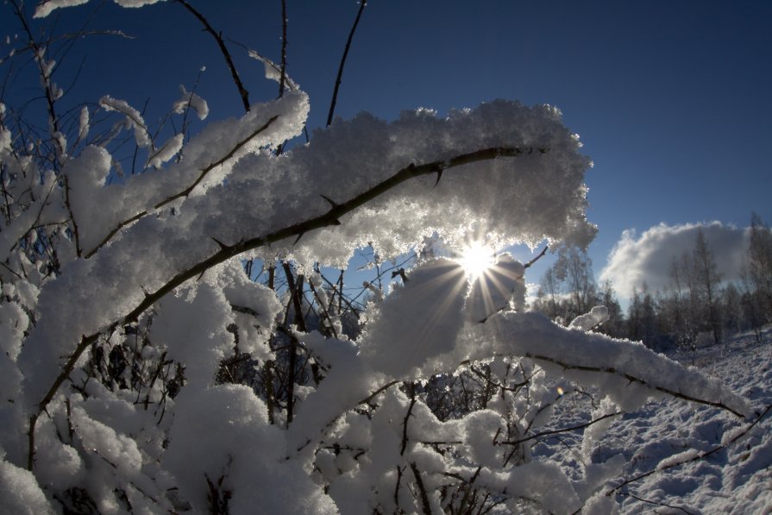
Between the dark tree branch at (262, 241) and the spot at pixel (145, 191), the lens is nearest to the dark tree branch at (262, 241).
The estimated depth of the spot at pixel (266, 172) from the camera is 20 inches.
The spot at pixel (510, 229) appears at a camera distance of 19 inches.
